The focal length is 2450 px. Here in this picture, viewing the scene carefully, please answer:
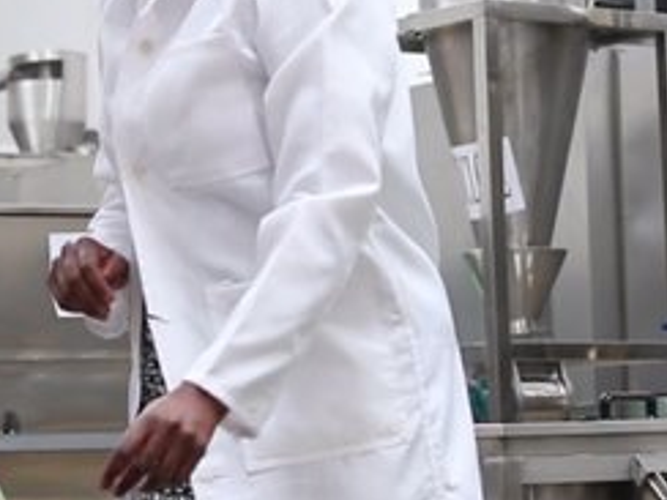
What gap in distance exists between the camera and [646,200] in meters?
4.25

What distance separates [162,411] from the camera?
2.10 m

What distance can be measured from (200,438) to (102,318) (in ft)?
1.46

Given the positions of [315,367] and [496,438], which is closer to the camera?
[315,367]

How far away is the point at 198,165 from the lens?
7.69ft

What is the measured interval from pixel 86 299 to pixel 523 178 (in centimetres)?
144

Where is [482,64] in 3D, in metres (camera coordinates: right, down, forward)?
(0.23, -0.28, 3.72)

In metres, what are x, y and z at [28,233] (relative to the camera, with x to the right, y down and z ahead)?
(-0.55, -0.03, 4.47)

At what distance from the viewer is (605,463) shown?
3.26 m

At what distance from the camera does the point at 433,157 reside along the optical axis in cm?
451

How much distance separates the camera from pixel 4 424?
14.5ft

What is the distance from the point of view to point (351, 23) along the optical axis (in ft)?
7.42

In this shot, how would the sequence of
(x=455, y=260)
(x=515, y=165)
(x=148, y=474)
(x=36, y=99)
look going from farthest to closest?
1. (x=36, y=99)
2. (x=455, y=260)
3. (x=515, y=165)
4. (x=148, y=474)

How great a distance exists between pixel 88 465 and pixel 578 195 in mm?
985

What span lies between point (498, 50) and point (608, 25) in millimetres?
260

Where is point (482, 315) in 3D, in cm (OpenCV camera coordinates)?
(24, 10, 391)

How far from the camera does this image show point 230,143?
233 centimetres

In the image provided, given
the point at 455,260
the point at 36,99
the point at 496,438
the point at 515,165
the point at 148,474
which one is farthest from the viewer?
the point at 36,99

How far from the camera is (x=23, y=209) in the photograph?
4.48 meters

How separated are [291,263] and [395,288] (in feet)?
0.53

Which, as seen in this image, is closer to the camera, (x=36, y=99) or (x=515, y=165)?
(x=515, y=165)

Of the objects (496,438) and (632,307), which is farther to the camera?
(632,307)

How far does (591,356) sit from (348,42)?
5.79ft
